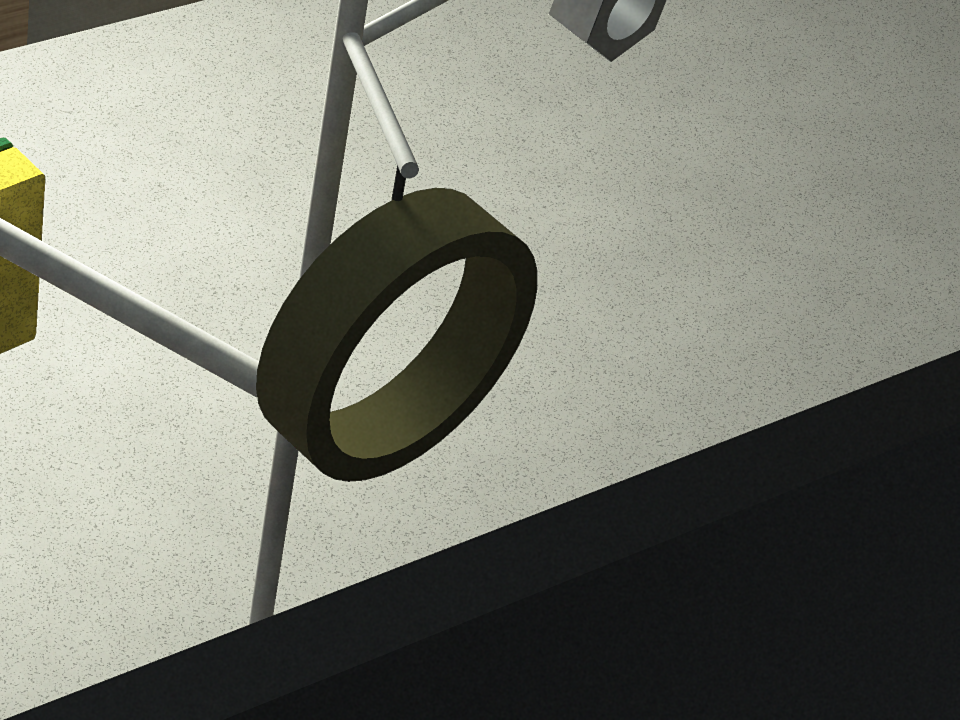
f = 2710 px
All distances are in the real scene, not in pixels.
A straight line from the point at (324,230) to the point at (497,305) would be 9.2 centimeters long.
Measured point to point, the point at (270,685) and the point at (915,704) are 25.5 centimeters apart.
The point at (519,313) lies at roughly 85.5 centimeters from the camera.
The distance from the camera to the point at (324,230) comes out to 92.4 centimeters.
